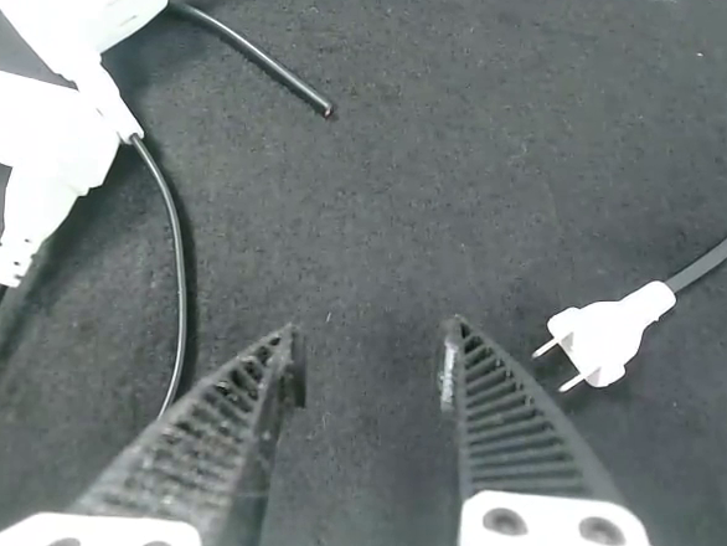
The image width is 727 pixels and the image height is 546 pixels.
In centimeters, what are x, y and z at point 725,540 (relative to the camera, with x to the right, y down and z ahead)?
(9.8, 7.3, 15.6)

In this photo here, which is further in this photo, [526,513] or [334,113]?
[334,113]

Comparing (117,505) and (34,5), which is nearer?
(117,505)

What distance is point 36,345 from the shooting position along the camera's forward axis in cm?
16.4

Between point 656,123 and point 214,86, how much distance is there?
0.150m

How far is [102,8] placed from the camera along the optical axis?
17.4 centimetres

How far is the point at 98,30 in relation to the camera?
0.581 feet

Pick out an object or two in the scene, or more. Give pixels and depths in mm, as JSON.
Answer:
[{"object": "loose two-prong plug", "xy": [598, 339], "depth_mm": 158}]

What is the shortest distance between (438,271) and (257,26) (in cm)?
10.8

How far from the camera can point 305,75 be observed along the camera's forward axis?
0.634 feet

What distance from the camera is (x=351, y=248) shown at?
0.577 feet

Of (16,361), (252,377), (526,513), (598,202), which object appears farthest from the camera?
(598,202)

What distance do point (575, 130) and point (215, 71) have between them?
0.404 feet

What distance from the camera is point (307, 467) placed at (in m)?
0.158

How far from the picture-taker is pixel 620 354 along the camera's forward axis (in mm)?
157

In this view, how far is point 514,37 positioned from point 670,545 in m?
0.165

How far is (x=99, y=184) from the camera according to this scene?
0.561 ft

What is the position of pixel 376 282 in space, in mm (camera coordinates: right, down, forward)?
(4, 3, 173)
